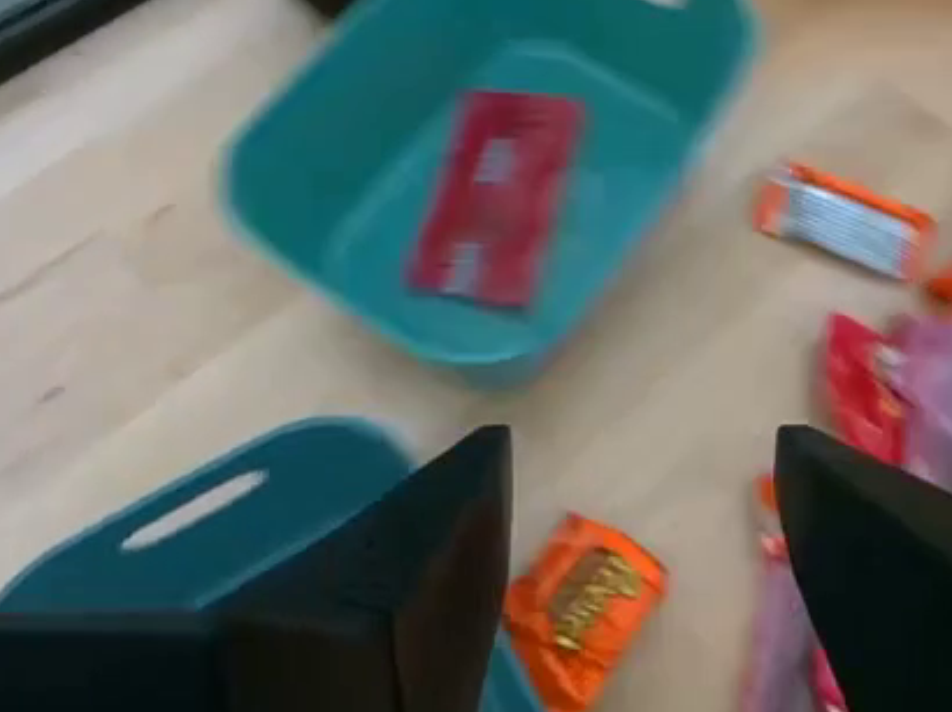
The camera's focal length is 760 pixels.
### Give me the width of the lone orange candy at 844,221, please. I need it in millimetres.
about 34 mm

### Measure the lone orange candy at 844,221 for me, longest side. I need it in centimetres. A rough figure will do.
about 8 cm

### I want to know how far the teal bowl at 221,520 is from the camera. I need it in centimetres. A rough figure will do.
about 26 cm

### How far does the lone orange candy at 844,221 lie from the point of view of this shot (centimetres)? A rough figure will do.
about 34 cm

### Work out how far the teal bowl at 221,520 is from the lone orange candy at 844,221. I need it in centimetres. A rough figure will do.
about 29 cm

